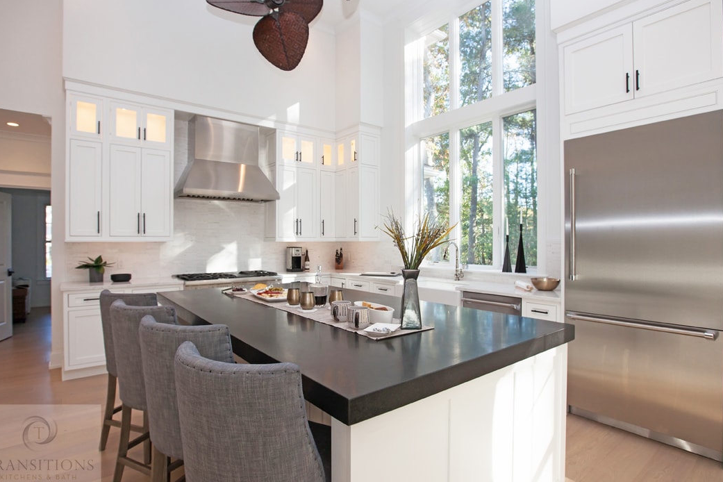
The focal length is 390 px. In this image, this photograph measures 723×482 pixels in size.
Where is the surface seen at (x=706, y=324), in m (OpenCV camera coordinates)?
(2.02, 0.49, 2.34)

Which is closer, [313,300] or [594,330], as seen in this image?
[313,300]

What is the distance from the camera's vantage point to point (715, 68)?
2.33 metres

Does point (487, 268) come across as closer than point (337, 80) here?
Yes

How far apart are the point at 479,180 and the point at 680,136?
2113mm

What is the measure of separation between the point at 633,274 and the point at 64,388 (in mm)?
4699

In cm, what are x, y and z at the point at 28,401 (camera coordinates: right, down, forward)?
(-280, 135, 322)

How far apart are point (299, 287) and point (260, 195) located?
102 inches

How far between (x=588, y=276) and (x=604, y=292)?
15 cm

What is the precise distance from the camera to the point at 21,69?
156 inches

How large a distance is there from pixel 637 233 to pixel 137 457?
3469 millimetres

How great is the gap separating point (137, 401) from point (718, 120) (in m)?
3.47

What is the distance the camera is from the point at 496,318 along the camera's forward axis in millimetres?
1926

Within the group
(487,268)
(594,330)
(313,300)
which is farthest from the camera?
(487,268)

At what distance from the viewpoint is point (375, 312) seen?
1.78m

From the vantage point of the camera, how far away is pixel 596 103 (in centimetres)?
284

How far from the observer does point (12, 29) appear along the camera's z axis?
12.9 ft

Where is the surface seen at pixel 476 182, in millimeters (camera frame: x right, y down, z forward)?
(1308, -671, 4511)

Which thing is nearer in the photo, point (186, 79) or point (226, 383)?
point (226, 383)

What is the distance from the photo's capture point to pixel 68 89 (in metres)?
3.74

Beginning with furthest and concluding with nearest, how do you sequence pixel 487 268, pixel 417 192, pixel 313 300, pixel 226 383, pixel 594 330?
1. pixel 417 192
2. pixel 487 268
3. pixel 594 330
4. pixel 313 300
5. pixel 226 383

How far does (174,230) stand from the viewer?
473cm

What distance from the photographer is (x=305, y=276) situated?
5212 millimetres
